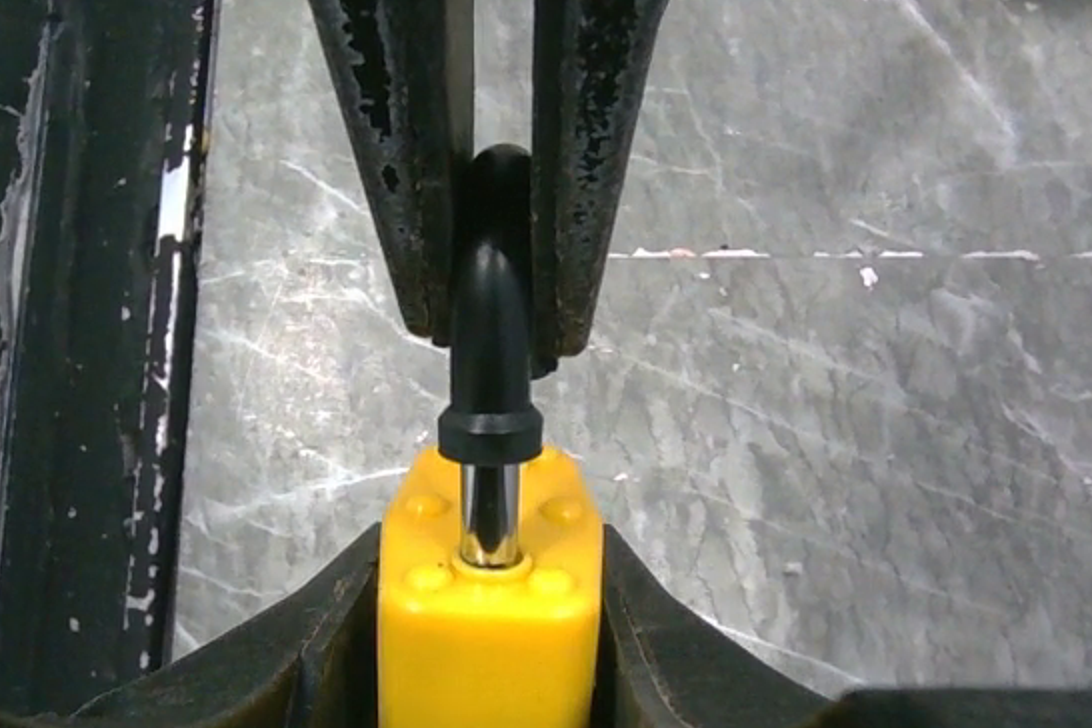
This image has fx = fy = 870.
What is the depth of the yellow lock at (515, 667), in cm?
9.3
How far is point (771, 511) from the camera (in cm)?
31.2
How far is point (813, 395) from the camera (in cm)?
31.7
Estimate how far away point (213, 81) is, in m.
0.349
